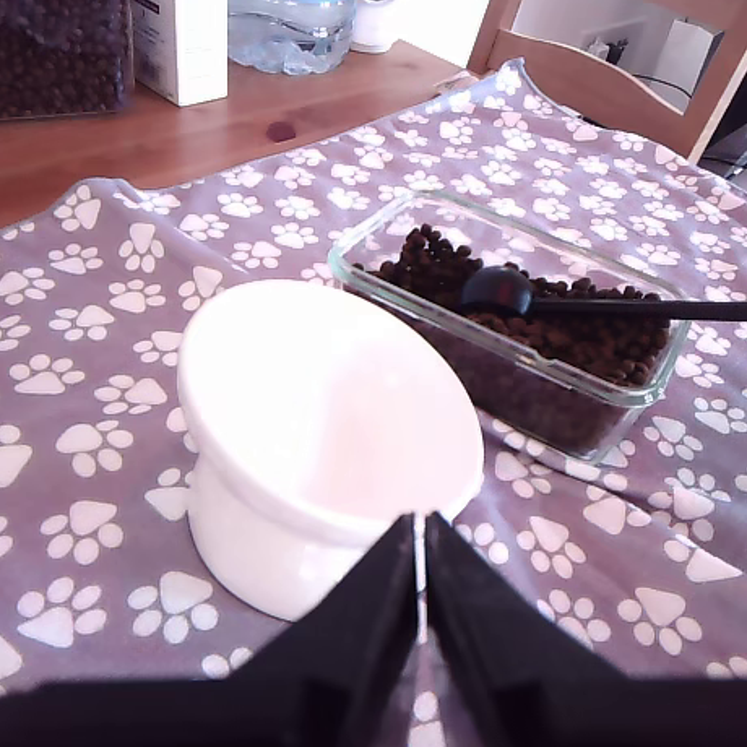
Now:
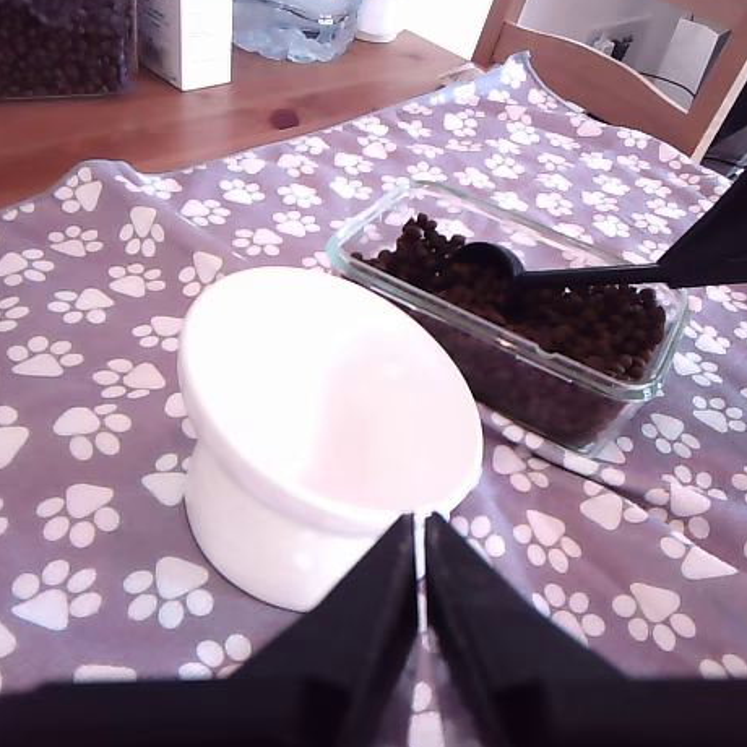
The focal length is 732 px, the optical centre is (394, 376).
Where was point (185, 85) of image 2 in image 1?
[182, 100]
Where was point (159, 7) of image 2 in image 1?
[155, 24]
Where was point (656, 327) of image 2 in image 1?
[660, 332]
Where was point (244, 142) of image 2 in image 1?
[241, 155]
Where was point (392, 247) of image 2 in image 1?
[394, 258]
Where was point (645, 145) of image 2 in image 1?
[641, 148]
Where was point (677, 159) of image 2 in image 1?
[674, 161]
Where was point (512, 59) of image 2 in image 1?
[507, 66]
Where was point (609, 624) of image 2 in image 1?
[615, 629]
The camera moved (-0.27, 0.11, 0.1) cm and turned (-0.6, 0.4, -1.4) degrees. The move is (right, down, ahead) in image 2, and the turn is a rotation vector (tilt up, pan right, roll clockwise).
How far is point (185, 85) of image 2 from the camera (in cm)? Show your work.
Same point in image 1: (182, 100)
Lens distortion: small
With the camera's turn undone = (182, 100) rotated by (0.6, -0.4, 1.4) degrees = (183, 85)
Shift in x = 183 − 185 = -2 px, too small to triangulate
Depth by eye ≈ 63.9 cm
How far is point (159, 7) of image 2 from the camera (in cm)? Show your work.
Same point in image 1: (155, 24)
Lens distortion: small
With the camera's turn undone = (155, 24) rotated by (0.6, -0.4, 1.4) degrees = (157, 8)
Shift in x = 157 − 159 = -2 px, too small to triangulate
Depth by eye ≈ 60.4 cm
